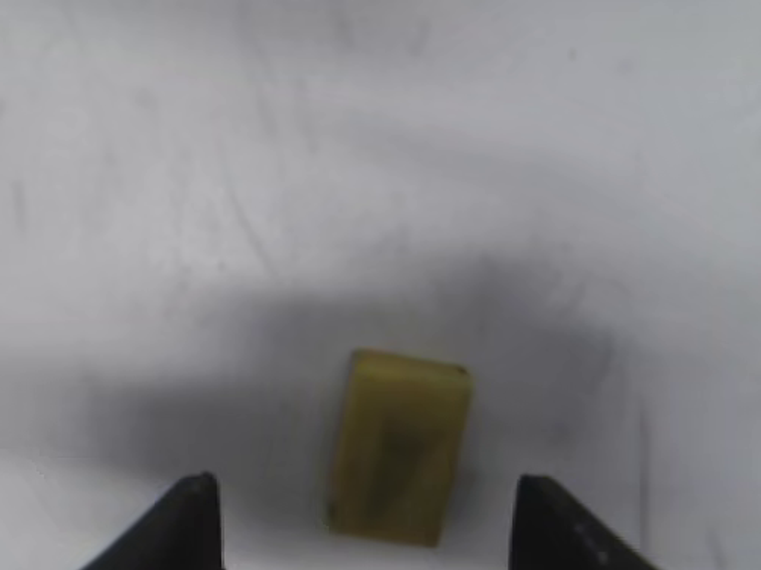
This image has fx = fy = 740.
[request] What's the span of the small yellow eraser along its longest direction?
[reply] About 0.033 m, I think.
[request] Where along the depth axis is the small yellow eraser, counting from the camera?
[reply] Around 0.129 m.
[request] Let's figure out how wide the small yellow eraser is.
[reply] About 0.021 m across.
